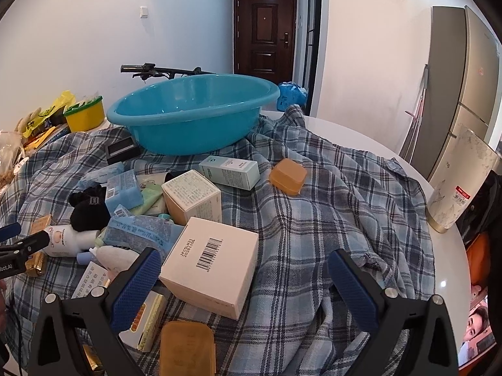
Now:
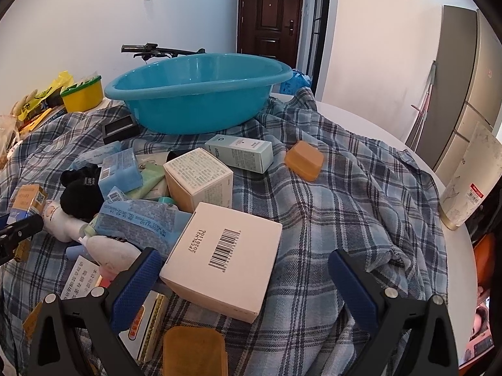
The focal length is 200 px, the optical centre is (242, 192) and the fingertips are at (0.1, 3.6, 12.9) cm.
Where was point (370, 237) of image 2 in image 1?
[346, 244]
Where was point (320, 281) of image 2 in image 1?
[299, 284]
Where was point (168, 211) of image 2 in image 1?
[165, 225]
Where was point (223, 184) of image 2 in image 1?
[212, 201]
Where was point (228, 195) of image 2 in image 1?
[218, 211]
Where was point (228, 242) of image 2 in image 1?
[212, 248]
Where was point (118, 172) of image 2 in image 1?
[121, 192]
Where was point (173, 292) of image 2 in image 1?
[171, 293]
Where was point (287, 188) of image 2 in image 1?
[269, 203]
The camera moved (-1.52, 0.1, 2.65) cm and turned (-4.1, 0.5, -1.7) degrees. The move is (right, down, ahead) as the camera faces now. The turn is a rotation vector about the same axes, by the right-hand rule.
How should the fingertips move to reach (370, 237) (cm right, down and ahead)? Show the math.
Same point in image 1: (346, 244)
Lens distortion: too large to triangulate
Depth ≈ 14.6 cm
Right of the camera ≈ 11.3 cm
Down from the camera ≈ 4.0 cm
From the fingertips = (right, down, depth) − fingertips = (11.3, 4.0, 14.6) − (0.1, 3.6, 12.9) = (11.2, 0.4, 1.7) cm
If I closed now, would that point be between the fingertips? no
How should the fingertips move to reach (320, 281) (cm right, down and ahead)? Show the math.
Same point in image 1: (299, 284)
Lens distortion: too large to triangulate
Depth ≈ 13.6 cm
Right of the camera ≈ 6.1 cm
Down from the camera ≈ 6.9 cm
From the fingertips = (right, down, depth) − fingertips = (6.1, 6.9, 13.6) − (0.1, 3.6, 12.9) = (6.0, 3.3, 0.7) cm
If I closed now, would that point be between the fingertips? no
